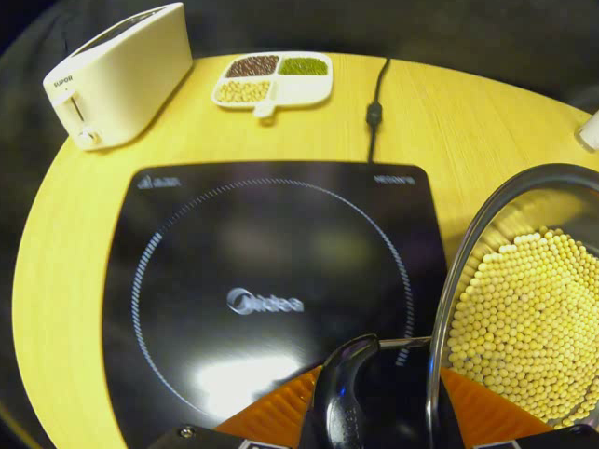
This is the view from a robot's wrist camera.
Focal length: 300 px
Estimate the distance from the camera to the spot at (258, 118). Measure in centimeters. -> 34.6cm
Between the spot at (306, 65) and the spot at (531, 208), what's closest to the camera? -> the spot at (531, 208)
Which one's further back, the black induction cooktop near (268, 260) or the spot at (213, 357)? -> the black induction cooktop near (268, 260)
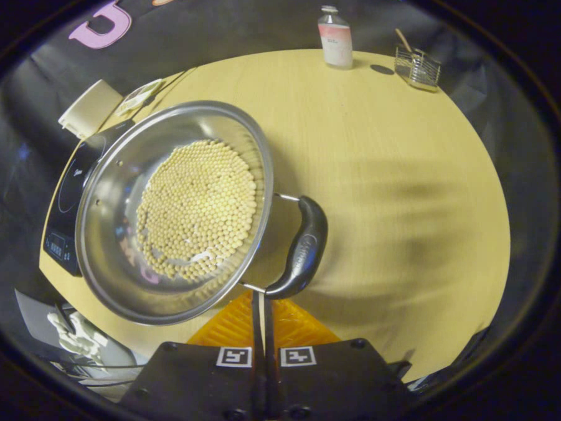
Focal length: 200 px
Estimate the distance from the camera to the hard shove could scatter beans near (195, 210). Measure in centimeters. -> 21.1cm
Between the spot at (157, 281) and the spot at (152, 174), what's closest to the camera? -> the spot at (157, 281)
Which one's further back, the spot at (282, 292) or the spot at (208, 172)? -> the spot at (208, 172)
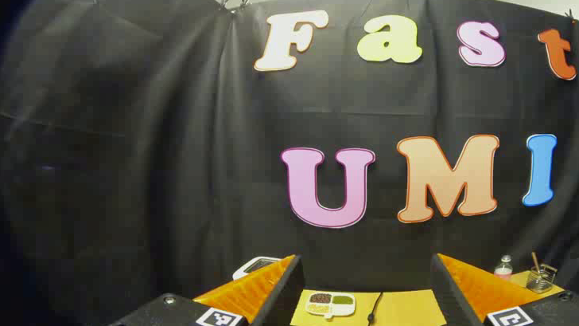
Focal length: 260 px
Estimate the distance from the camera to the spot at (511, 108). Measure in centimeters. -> 63.4cm
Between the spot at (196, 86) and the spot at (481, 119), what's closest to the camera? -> the spot at (481, 119)
